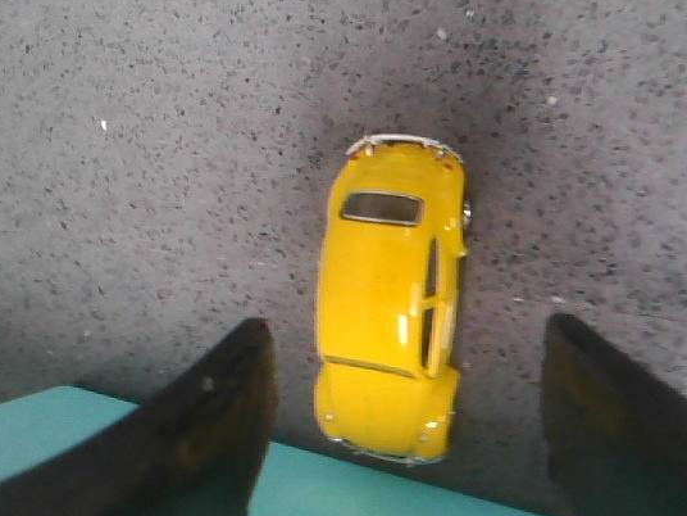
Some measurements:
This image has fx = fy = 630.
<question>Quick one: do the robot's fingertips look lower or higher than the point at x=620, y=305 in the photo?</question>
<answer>lower</answer>
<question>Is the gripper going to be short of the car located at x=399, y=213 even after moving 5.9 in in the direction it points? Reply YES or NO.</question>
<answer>NO</answer>
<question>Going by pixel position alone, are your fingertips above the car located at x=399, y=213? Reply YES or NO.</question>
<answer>NO</answer>
